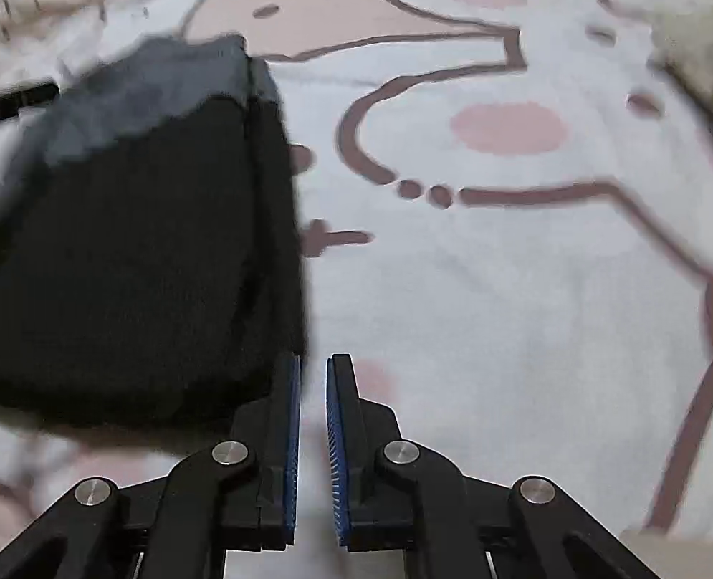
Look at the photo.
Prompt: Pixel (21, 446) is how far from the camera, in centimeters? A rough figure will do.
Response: About 16 cm.

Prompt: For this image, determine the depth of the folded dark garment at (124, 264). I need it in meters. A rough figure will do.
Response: Somewhere near 0.17 m.

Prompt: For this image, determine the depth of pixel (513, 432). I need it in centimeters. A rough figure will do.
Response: I'd say 14 cm.

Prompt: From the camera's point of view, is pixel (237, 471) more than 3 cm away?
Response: yes

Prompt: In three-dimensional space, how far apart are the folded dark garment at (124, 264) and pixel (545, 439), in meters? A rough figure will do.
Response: Around 0.18 m, point to point.

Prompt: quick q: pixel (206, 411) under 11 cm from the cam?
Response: no

